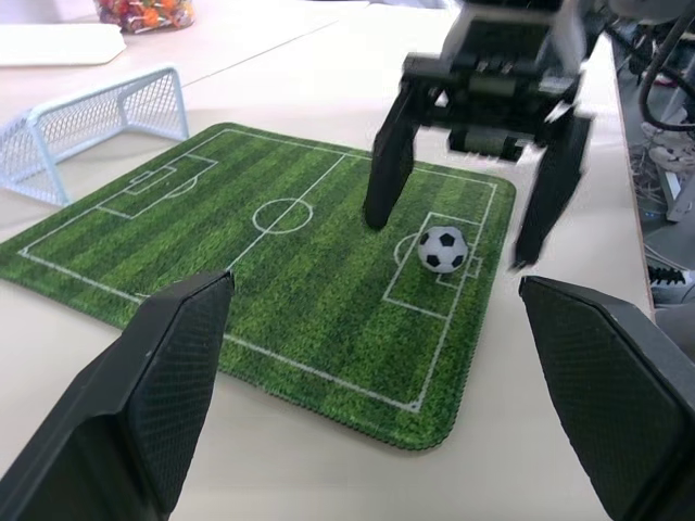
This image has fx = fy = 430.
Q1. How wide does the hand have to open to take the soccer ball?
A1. 23 mm

